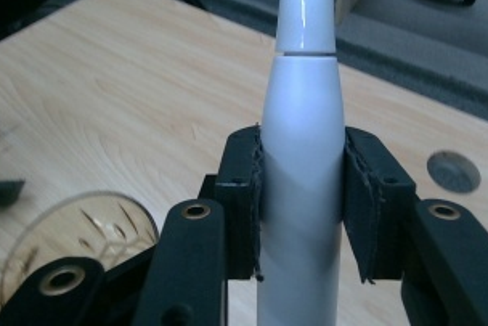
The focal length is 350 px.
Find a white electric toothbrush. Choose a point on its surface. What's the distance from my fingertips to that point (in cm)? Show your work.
Where the fingertips would meet: at (298, 153), depth ≈ 11.2 cm
White electric toothbrush: at (302, 119), depth ≈ 8.7 cm
Ahead = object depth − fingertip depth = 8.7 − 11.2 = -2.5 cm
Right of the fingertips ≈ -0.1 cm
Down from the fingertips ≈ -1.0 cm
Straight-line distance = √(ahead² + right² + down²) = √((-2.5)² + (-0.1)² + (-1.0)²) = 2.7 cm
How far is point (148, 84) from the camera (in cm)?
40.4
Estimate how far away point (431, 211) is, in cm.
6.9
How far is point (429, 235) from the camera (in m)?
0.062
